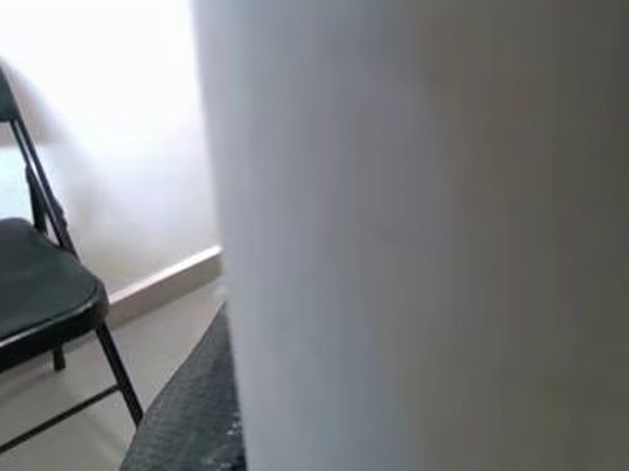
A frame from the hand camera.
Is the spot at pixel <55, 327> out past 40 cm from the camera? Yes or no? Yes
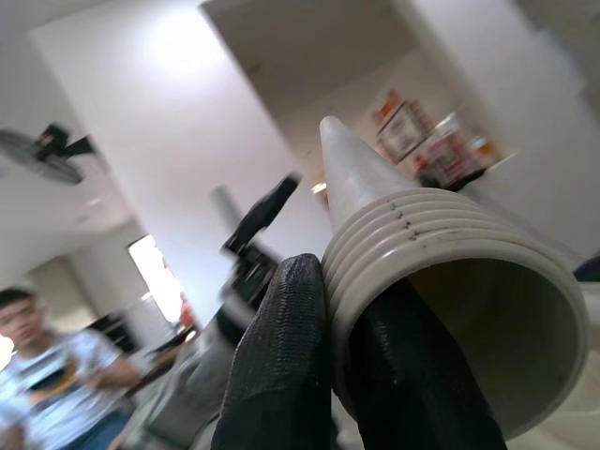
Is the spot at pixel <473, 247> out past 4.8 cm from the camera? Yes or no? Yes
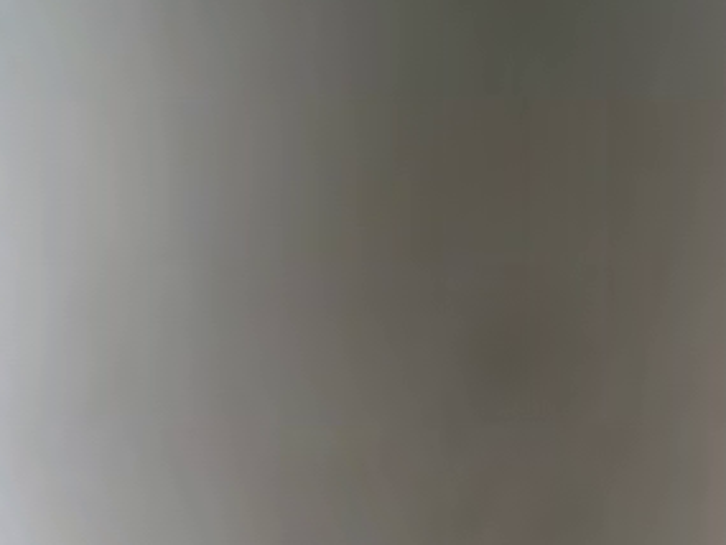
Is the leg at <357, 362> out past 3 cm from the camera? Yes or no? Yes
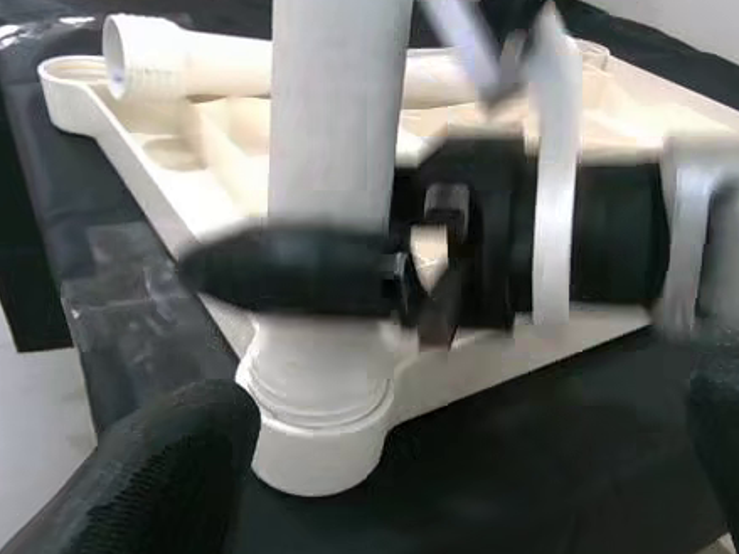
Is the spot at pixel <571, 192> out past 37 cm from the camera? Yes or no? No
